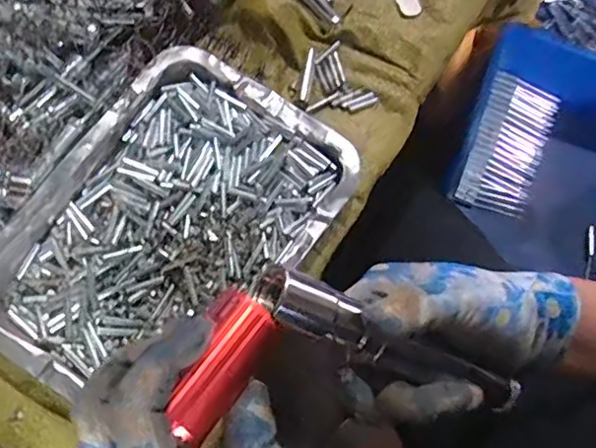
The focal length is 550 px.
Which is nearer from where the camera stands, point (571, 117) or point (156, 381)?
point (156, 381)

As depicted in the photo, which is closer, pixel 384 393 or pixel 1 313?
pixel 384 393

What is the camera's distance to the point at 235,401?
0.231 m

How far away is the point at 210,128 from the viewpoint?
413 millimetres

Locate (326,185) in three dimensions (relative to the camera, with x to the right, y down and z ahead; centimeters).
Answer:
(2.1, -2.9, 41.3)

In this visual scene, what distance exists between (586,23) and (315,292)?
1293mm

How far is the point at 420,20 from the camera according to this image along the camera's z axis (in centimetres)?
47.5

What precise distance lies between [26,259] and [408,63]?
33.4 cm

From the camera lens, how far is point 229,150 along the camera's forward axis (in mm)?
418

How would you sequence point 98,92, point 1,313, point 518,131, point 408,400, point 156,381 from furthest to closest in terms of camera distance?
point 518,131
point 98,92
point 1,313
point 408,400
point 156,381

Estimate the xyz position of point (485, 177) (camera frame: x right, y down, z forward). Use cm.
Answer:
(31.5, -7.9, 94.1)

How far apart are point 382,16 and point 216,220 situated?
23.2 centimetres

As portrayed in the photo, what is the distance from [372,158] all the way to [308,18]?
13.7cm

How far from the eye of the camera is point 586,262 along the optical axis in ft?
2.959

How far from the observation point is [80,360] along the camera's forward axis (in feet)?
1.175

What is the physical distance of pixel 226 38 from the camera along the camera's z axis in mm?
458

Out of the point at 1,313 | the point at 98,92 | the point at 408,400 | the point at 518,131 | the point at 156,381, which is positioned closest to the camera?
the point at 156,381

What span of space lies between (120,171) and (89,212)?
37 millimetres

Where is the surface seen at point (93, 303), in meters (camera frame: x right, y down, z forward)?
(-0.141, 0.055, 0.372)

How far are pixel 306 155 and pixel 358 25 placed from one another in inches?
5.23

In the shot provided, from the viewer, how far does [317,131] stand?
0.415 metres

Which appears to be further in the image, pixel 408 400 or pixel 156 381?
pixel 408 400

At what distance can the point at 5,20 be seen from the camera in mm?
396
